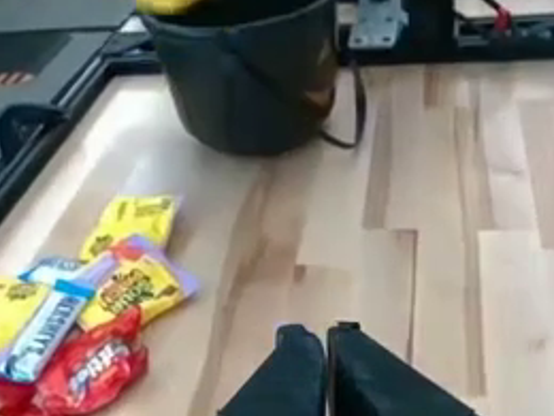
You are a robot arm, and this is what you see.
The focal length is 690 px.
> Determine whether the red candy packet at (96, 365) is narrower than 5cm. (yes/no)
no
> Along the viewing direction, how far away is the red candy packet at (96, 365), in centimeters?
The depth is 44.1cm.
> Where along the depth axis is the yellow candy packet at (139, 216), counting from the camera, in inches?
Somewhere near 22.5in.
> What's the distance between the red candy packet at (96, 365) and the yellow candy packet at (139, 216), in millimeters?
About 163mm apart.
